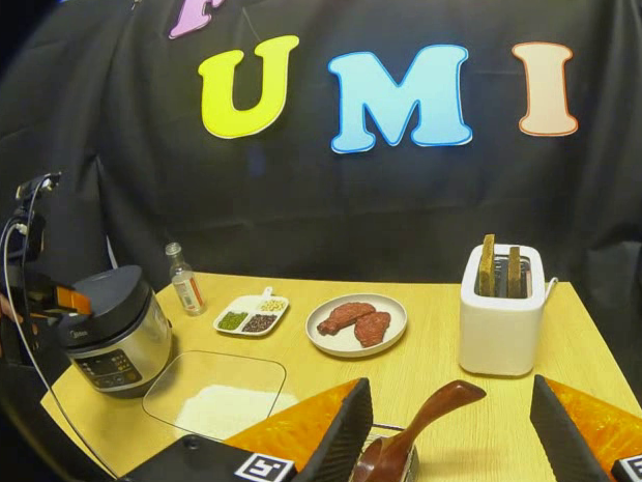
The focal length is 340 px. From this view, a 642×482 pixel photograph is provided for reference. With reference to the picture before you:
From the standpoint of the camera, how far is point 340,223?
0.944m

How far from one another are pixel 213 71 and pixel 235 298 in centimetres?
75.9

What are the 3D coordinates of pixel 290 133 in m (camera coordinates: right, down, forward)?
(-0.105, -0.331, 0.888)

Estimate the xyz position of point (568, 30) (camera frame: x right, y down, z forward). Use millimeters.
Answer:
(610, -718, 563)

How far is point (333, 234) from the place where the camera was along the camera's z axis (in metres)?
0.959

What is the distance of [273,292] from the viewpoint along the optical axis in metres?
0.908

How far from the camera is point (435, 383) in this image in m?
0.451

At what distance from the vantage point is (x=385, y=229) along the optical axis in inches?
36.18

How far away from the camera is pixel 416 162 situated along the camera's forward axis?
83.3cm

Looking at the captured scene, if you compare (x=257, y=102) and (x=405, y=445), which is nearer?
(x=405, y=445)

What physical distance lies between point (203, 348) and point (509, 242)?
873mm

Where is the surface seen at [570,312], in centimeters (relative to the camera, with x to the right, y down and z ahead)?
(48.1, 16.9, 50.8)

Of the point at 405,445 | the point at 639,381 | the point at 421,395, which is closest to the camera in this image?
the point at 405,445

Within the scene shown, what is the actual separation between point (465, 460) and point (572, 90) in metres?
1.001

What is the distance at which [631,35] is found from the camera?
463 millimetres

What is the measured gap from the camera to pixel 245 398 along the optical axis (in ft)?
1.665

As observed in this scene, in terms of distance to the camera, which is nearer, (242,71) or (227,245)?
(242,71)

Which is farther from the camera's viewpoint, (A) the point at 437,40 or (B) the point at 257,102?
(B) the point at 257,102

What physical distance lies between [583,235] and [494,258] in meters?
0.535

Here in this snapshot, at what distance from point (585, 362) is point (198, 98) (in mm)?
1231

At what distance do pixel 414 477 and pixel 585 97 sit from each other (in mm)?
1050

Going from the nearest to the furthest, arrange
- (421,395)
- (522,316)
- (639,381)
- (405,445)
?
(405,445)
(522,316)
(421,395)
(639,381)

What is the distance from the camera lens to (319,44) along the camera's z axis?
78.2 cm
